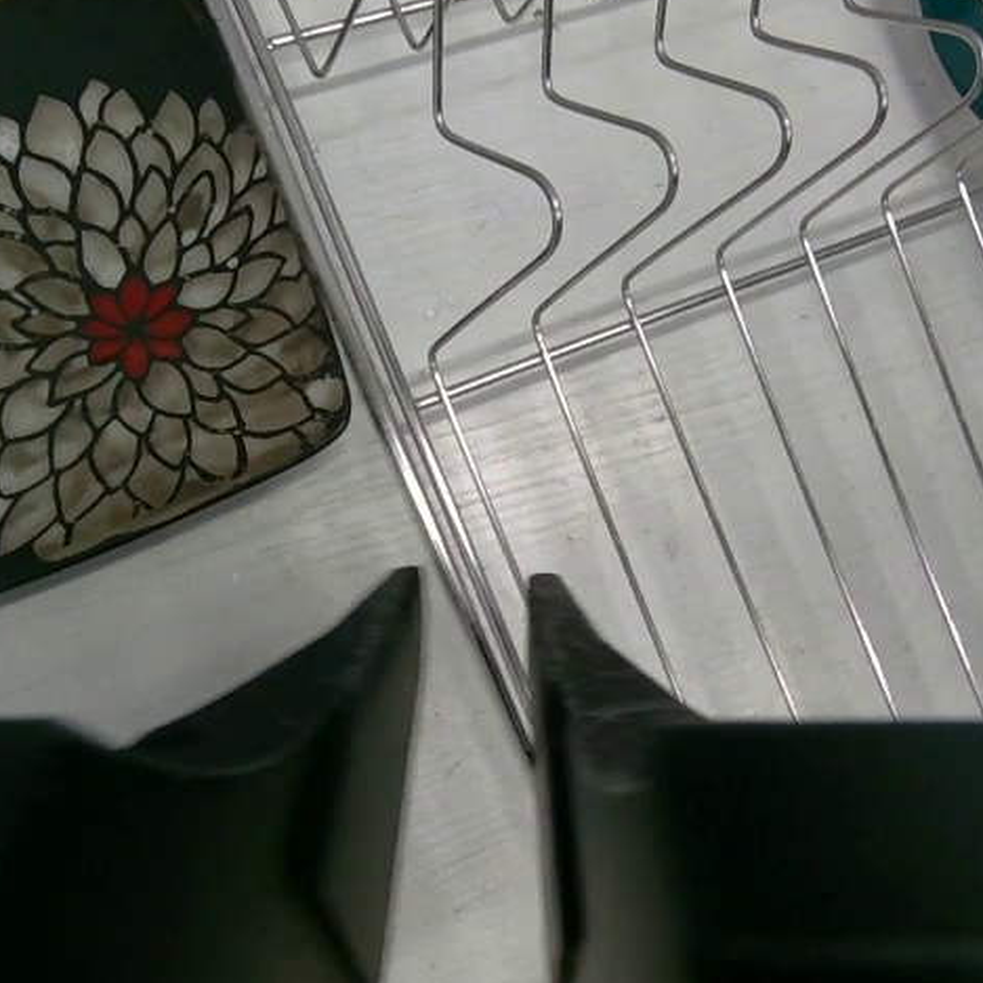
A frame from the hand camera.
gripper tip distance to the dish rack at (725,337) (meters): 0.16
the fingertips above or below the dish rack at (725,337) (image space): below
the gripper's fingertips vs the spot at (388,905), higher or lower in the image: higher
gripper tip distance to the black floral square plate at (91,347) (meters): 0.15
